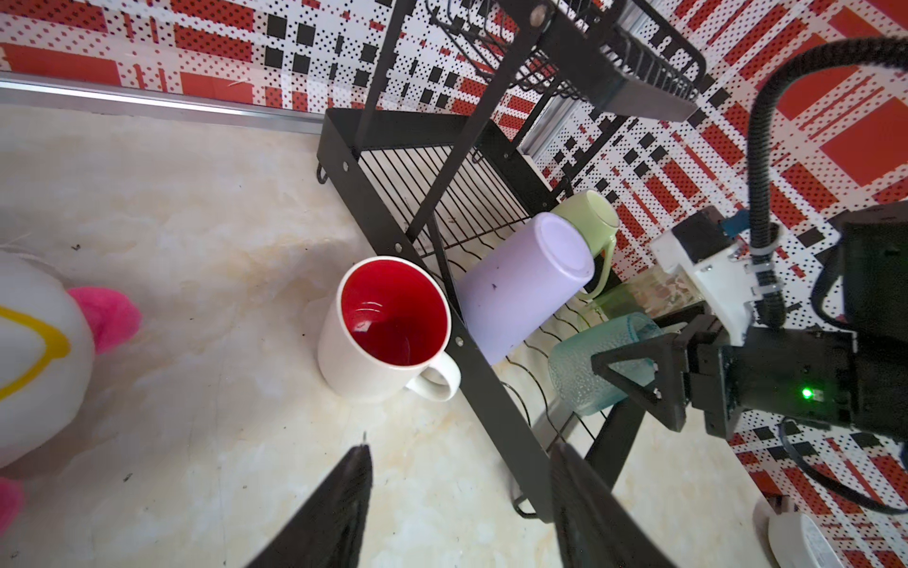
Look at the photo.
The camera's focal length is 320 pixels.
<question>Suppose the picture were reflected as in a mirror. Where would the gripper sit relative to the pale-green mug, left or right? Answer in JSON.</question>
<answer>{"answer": "right"}</answer>
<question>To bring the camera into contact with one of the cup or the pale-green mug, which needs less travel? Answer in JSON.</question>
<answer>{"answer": "the cup"}</answer>
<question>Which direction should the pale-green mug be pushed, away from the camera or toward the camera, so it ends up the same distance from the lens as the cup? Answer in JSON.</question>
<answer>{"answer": "toward the camera"}</answer>
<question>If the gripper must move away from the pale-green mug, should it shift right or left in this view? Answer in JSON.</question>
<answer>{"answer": "left"}</answer>
